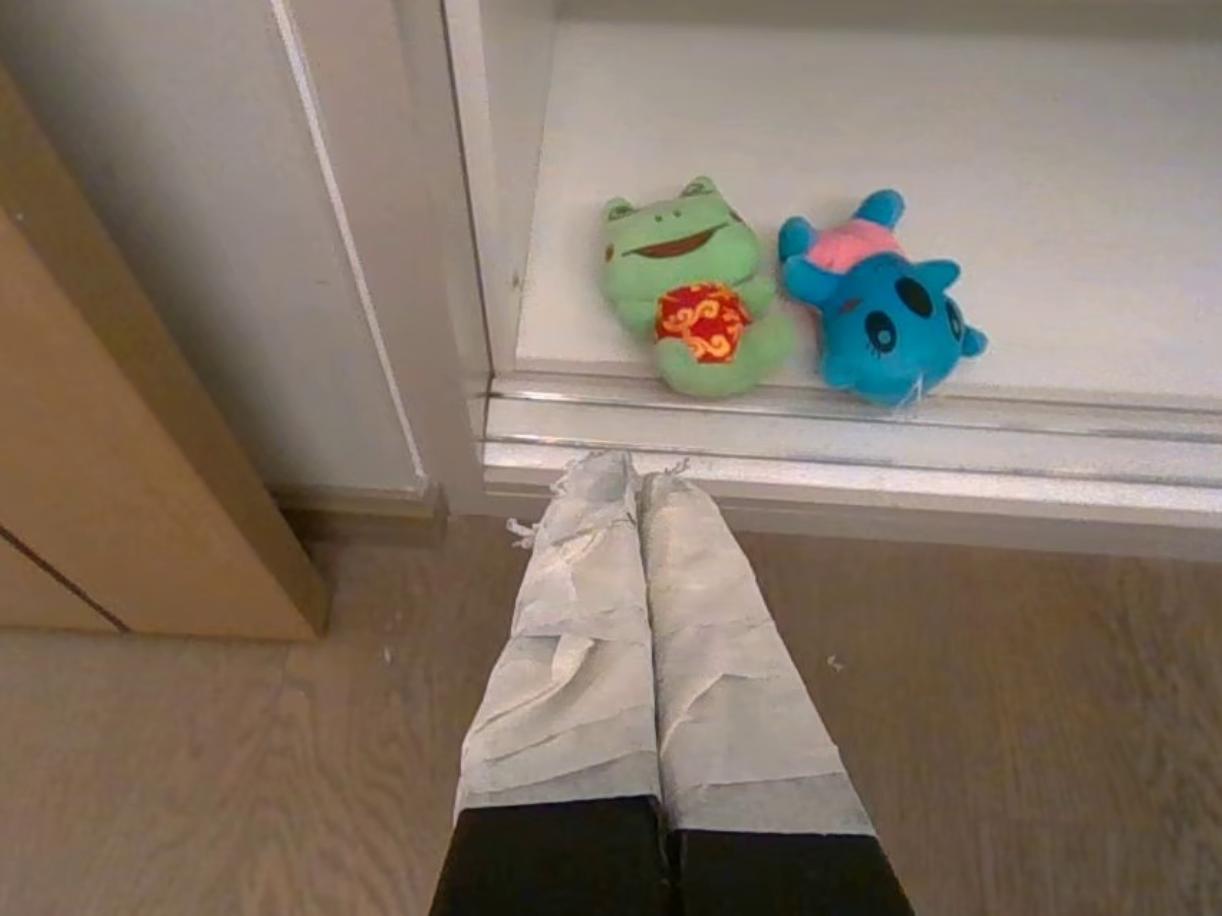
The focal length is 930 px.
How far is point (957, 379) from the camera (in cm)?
76.5
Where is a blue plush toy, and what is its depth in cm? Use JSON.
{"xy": [899, 335], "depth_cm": 68.0}
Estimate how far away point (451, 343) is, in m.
0.586
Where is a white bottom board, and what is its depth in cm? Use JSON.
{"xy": [1116, 145], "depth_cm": 86.7}
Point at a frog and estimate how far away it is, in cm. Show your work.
Location: (688, 289)
Opposite edges: (656, 203), (732, 395)
Size in pixels = √((732 − 656)² + (395 − 203)²) = 206 px
True size ≈ 16.8 cm
Distance from the camera = focal length × true size ÷ size in pixels = 930 × 16.8 ÷ 206 = 75.8 cm
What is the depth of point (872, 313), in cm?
68.6
